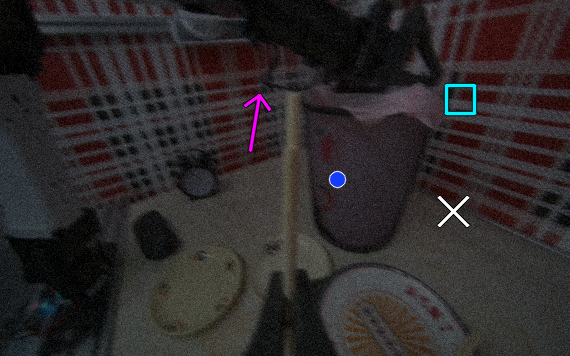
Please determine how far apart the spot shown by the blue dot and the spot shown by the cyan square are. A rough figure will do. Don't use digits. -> Thirty-nine centimetres
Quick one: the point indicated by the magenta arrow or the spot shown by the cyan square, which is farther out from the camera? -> The point indicated by the magenta arrow
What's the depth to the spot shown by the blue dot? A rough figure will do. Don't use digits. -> Thirty-five centimetres
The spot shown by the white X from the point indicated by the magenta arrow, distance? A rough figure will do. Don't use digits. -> Sixty-seven centimetres
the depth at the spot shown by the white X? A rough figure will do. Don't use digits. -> Forty-nine centimetres
